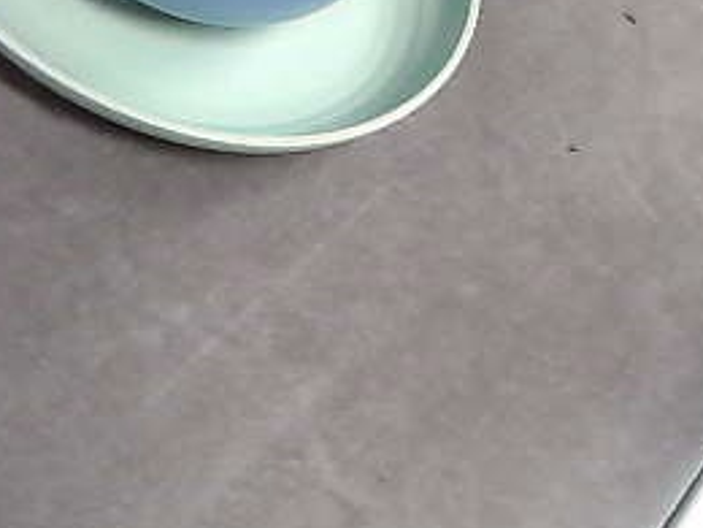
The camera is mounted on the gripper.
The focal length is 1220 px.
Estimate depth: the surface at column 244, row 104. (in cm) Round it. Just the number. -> 41
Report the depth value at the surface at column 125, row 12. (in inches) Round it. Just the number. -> 16
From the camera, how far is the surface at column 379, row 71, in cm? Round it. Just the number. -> 44
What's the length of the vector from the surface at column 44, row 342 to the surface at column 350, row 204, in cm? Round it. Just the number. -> 12
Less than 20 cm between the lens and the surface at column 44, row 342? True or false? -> false
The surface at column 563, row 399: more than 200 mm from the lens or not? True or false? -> true
